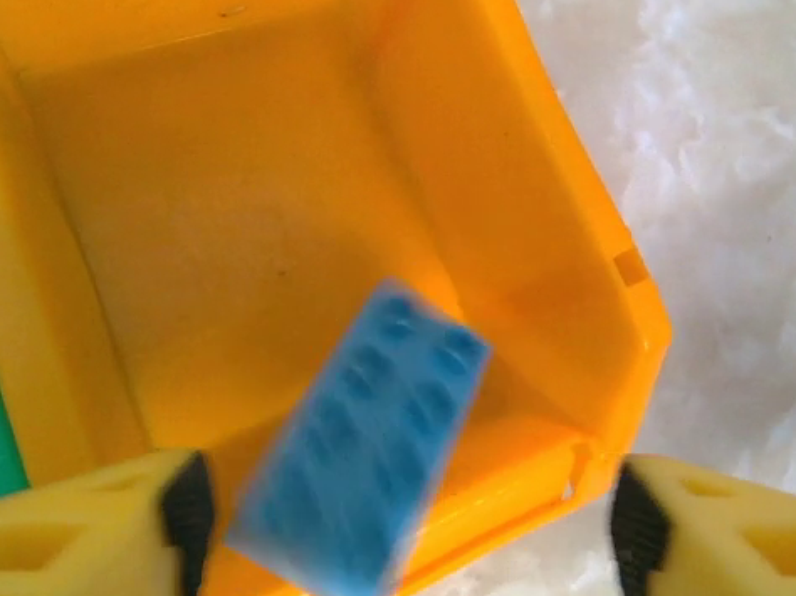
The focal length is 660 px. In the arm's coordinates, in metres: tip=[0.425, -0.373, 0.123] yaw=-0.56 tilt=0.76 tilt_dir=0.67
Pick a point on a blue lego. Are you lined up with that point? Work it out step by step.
Blue lego: pixel (340, 494)
Going straight down, the gripper lands at: (359, 468)
Offset right in the image ~ -0.003 m
Offset up in the image ~ -0.004 m
Image right, in the arm's axes = (cos(yaw), sin(yaw)) = (cos(-0.56), sin(-0.56)) = (0.847, -0.531)
Image up, in the arm's axes = (-sin(yaw), cos(yaw)) = (0.531, 0.847)
Move = offset right * image right + offset up * image up = -0.003 * (0.847, -0.531) + (-0.004) * (0.531, 0.847) = (-0.005, -0.002) m
Target = tip + move = (0.425, -0.373) + (-0.005, -0.002) = (0.420, -0.375) m
Length of the move = sqrt((-0.005)**2 + (-0.002)**2) = 0.005 m
Lined up (within 0.02 m)? 0.005 < 0.02, so yes
